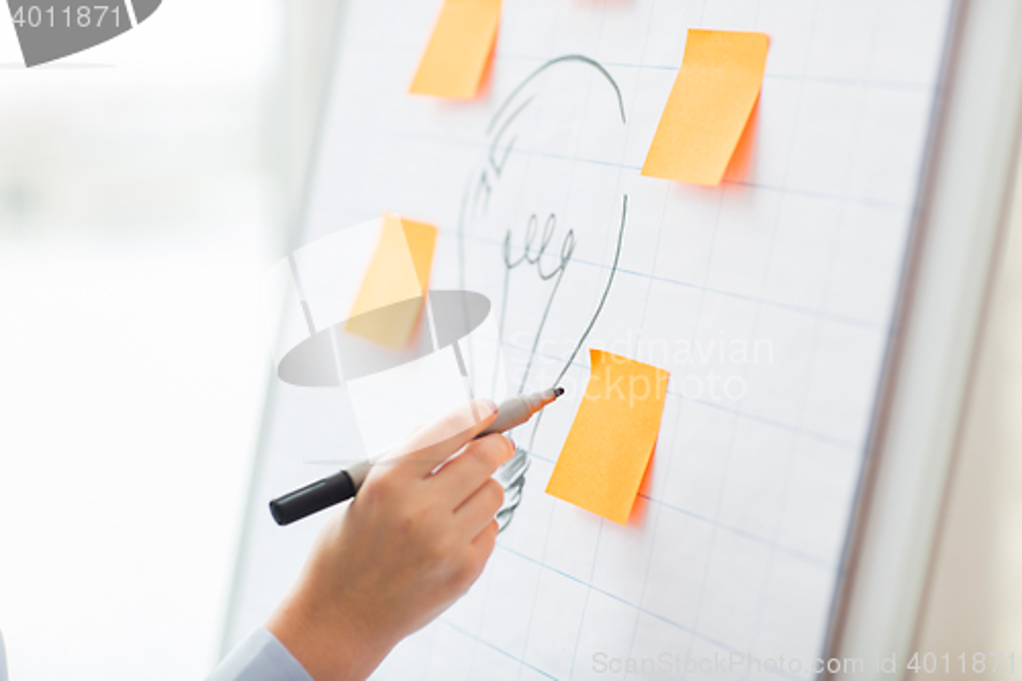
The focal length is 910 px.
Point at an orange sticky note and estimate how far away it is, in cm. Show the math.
Position in the image: (612, 436)
Edge pixels: (587, 510), (634, 360)
Span in pixels = sqrt((634 - 587)**2 + (510 - 360)**2) = 157 px
Real span ~ 7.2 cm
Depth = focal length * real span / span in pixels = 910 * 7.2 / 157 = 41.7 cm
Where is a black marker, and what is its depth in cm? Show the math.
Position in the image: (362, 469)
Edge pixels: (272, 514), (563, 391)
Span in pixels = sqrt((563 - 272)**2 + (514 - 391)**2) = 316 px
Real span ~ 13.6 cm
Depth = focal length * real span / span in pixels = 910 * 13.6 / 316 = 39.2 cm
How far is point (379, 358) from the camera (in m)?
0.522
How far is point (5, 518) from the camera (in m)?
0.598
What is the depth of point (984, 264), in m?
0.337
